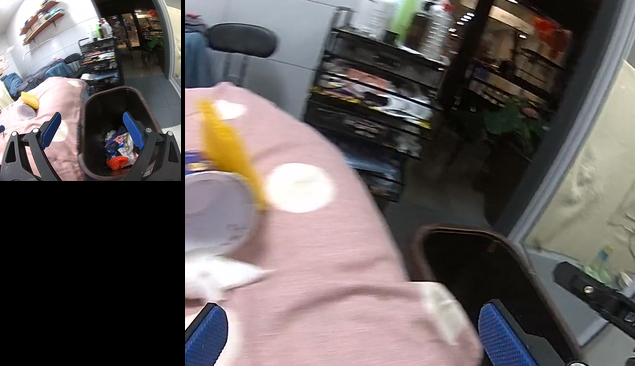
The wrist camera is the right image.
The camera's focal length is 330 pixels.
1. Camera-to-spot at pixel (412,200) range?
Options: 1024 mm | 1988 mm
1988 mm
2. Depth of the dark doorway at (526,18) from the viewer?
Options: 2019 mm | 3966 mm | 7794 mm
3966 mm
3. From the dark doorway at (526,18), how far is the yellow wrapper at (229,150)?
Options: 3378 mm | 2387 mm | 4780 mm
4780 mm
